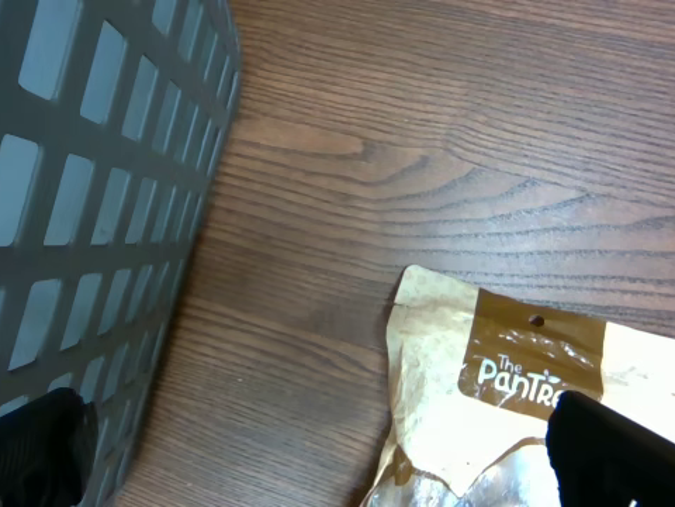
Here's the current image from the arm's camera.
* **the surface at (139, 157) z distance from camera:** 17 centimetres
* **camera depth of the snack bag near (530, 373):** 24 centimetres
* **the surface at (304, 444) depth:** 28 centimetres
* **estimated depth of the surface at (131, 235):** 18 centimetres
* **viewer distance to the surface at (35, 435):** 7 centimetres
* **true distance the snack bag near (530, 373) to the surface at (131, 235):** 21 centimetres
